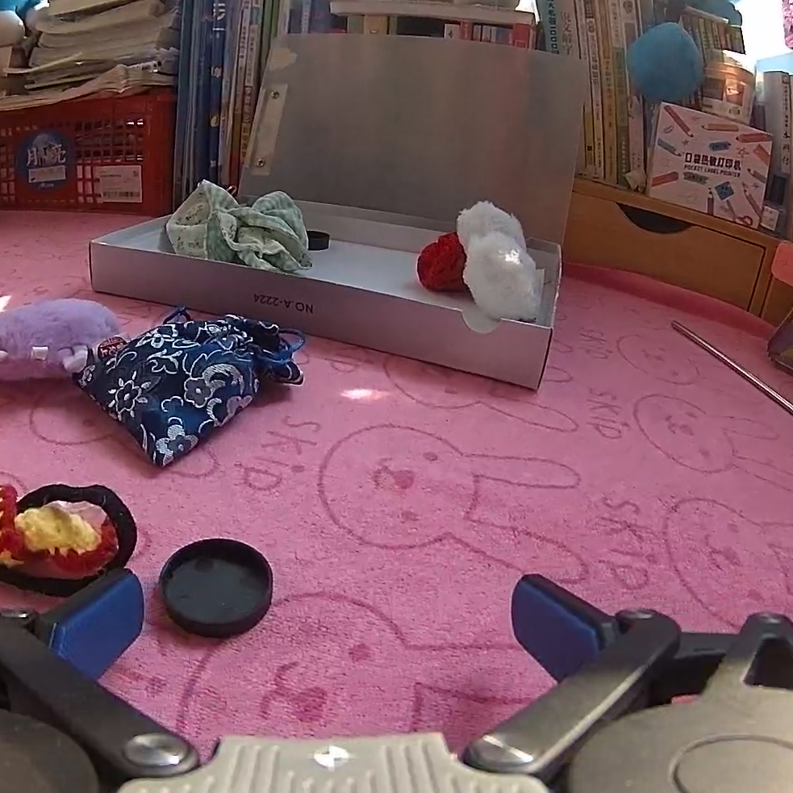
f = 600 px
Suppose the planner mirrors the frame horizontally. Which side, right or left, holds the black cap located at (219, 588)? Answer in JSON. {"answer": "right"}
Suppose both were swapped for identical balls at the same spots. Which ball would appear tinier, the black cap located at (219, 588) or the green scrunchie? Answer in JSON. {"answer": "the green scrunchie"}
